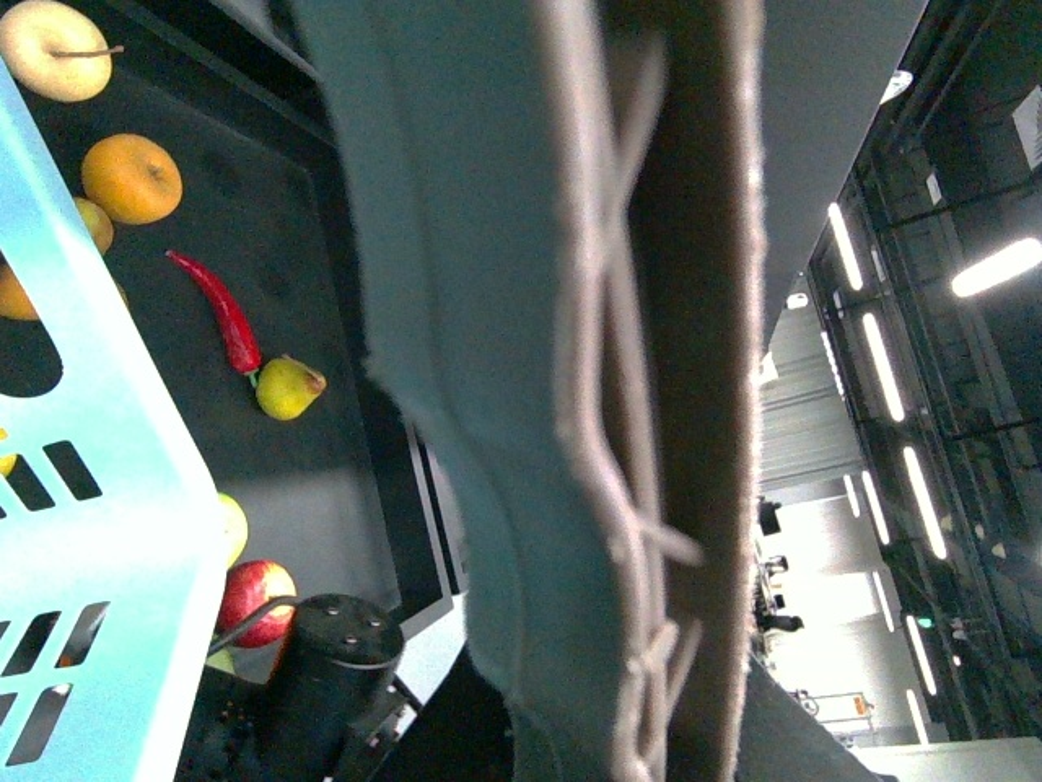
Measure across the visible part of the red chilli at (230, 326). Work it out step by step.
Real size ≈ 13.8 cm
Endpoints: (190, 258), (257, 372)
Apparent size = √((257 - 190)² + (372 - 258)²) = 132 px
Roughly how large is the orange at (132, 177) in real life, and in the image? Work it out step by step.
Real size ≈ 8.0 cm
Endpoints: (104, 211), (159, 147)
Apparent size = √((159 - 104)² + (211 - 147)²) = 84 px
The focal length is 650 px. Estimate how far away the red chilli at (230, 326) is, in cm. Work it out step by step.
Distance from the camera = focal length × real size / apparent size = 650 × 13.8 / 132 = 68.0 cm
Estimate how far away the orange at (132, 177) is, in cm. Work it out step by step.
Distance from the camera = focal length × real size / apparent size = 650 × 8.0 / 84 = 61.9 cm
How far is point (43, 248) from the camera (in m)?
0.199
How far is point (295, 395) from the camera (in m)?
0.752
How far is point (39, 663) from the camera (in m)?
0.233
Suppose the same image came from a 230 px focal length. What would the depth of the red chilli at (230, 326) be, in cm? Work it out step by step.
Distance from the camera = focal length × real size / apparent size = 230 × 13.8 / 132 = 24.0 cm
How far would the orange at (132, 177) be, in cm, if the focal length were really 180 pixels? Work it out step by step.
Distance from the camera = focal length × real size / apparent size = 180 × 8.0 / 84 = 17.1 cm
